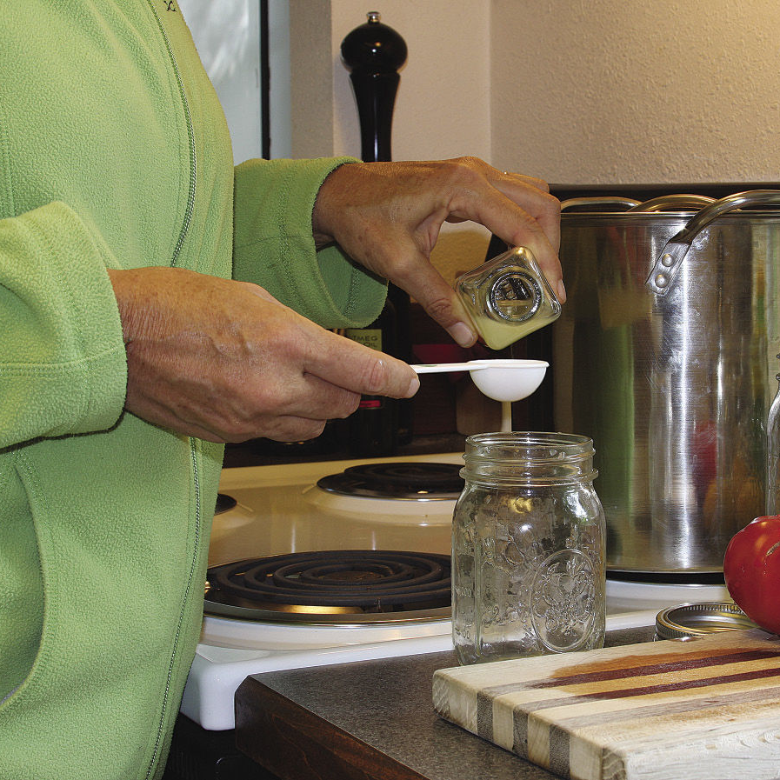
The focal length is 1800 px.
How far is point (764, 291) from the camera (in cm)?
110.4
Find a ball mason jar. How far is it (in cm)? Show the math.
Pixel: (526, 548)
Endpoints: (522, 655), (533, 433)
Size in the image = √((533 − 522)² + (655 − 433)²) = 222 px
True size ≈ 12.1 cm
Depth = focal length × true size / size in the image = 1800 × 12.1 / 222 = 98.1 cm
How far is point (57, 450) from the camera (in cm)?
89.0
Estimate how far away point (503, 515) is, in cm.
98.2
